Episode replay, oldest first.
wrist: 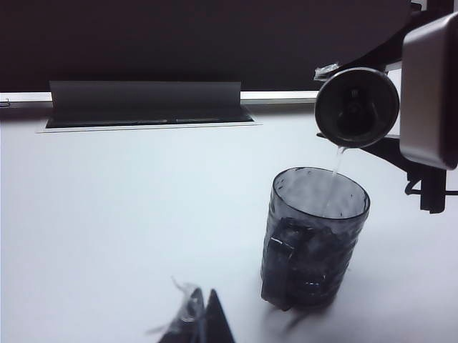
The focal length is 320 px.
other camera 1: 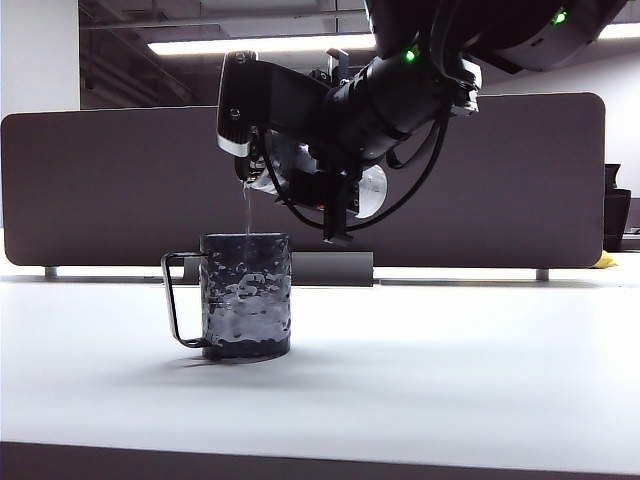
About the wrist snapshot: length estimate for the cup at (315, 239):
12.2 cm.
